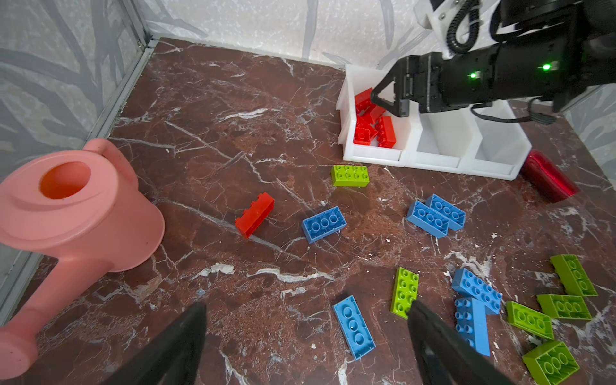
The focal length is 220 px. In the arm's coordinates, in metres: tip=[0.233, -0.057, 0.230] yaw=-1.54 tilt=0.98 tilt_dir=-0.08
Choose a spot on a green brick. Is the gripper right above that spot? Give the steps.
Green brick: at (350, 175)
Spot straight below the gripper: (277, 319)
Error right in the picture ≈ 0.116 m
Error up in the picture ≈ 0.209 m
Picture right, in the arm's axes = (cos(yaw), sin(yaw)) = (cos(-1.54), sin(-1.54)) = (0.031, -1.000)
Picture up, in the arm's axes = (-sin(yaw), cos(yaw)) = (1.000, 0.031)
Move = error right · picture right + error up · picture up = 0.116 · (0.031, -1.000) + 0.209 · (1.000, 0.031) = (0.213, -0.110) m
Goal = tip + move = (0.233, -0.057) + (0.213, -0.110) = (0.446, -0.167) m
Length of the move = √(0.213² + (-0.110)²) = 0.240 m
Lined up (within 0.02 m)? 0.240 ≥ 0.02, so no
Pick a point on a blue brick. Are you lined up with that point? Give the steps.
Blue brick: at (323, 223)
Spot straight below the gripper: (277, 319)
Error right in the picture ≈ 0.065 m
Error up in the picture ≈ 0.124 m
Picture right, in the arm's axes = (cos(yaw), sin(yaw)) = (cos(-1.54), sin(-1.54)) = (0.031, -1.000)
Picture up, in the arm's axes = (-sin(yaw), cos(yaw)) = (1.000, 0.031)
Move = error right · picture right + error up · picture up = 0.065 · (0.031, -1.000) + 0.124 · (1.000, 0.031) = (0.126, -0.061) m
Goal = tip + move = (0.233, -0.057) + (0.126, -0.061) = (0.359, -0.118) m
Length of the move = √(0.126² + (-0.061)²) = 0.140 m
Lined up (within 0.02 m)? 0.140 ≥ 0.02, so no
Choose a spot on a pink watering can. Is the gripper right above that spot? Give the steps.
Pink watering can: at (76, 207)
Spot straight below the gripper: (277, 319)
Error right in the picture ≈ -0.192 m
Error up in the picture ≈ 0.084 m
Picture right, in the arm's axes = (cos(yaw), sin(yaw)) = (cos(-1.54), sin(-1.54)) = (0.031, -1.000)
Picture up, in the arm's axes = (-sin(yaw), cos(yaw)) = (1.000, 0.031)
Move = error right · picture right + error up · picture up = -0.192 · (0.031, -1.000) + 0.084 · (1.000, 0.031) = (0.078, 0.195) m
Goal = tip + move = (0.233, -0.057) + (0.078, 0.195) = (0.311, 0.138) m
Length of the move = √(0.078² + 0.195²) = 0.210 m
Lined up (within 0.02 m)? 0.210 ≥ 0.02, so no
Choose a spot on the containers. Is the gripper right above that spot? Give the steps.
Containers: at (433, 162)
Spot straight below the gripper: (277, 319)
Error right in the picture ≈ 0.279 m
Error up in the picture ≈ 0.240 m
Picture right, in the arm's axes = (cos(yaw), sin(yaw)) = (cos(-1.54), sin(-1.54)) = (0.031, -1.000)
Picture up, in the arm's axes = (-sin(yaw), cos(yaw)) = (1.000, 0.031)
Move = error right · picture right + error up · picture up = 0.279 · (0.031, -1.000) + 0.240 · (1.000, 0.031) = (0.249, -0.272) m
Goal = tip + move = (0.233, -0.057) + (0.249, -0.272) = (0.482, -0.329) m
Length of the move = √(0.249² + (-0.272)²) = 0.369 m
Lined up (within 0.02 m)? 0.369 ≥ 0.02, so no
